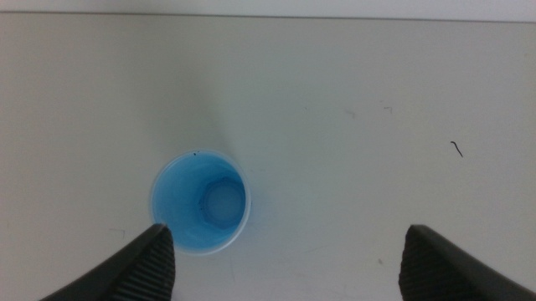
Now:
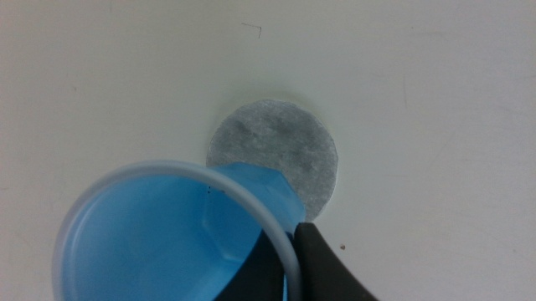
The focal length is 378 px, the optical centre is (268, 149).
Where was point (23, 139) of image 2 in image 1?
out of view
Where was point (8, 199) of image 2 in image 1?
out of view
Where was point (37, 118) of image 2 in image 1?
out of view
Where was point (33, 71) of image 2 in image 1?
out of view
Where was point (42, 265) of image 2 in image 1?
out of view
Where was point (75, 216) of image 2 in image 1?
out of view
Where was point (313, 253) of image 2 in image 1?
on the gripper
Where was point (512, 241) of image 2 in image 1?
out of view
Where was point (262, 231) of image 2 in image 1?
on the gripper
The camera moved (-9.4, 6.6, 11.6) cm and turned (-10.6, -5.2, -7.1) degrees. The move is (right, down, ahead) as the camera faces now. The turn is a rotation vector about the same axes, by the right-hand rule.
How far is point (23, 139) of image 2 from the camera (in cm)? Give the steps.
In image 1: out of view, so can't triangulate
Depth by eye ≈ 26.8 cm
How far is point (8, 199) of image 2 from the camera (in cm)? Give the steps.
In image 1: out of view, so can't triangulate
Depth by eye ≈ 27.3 cm
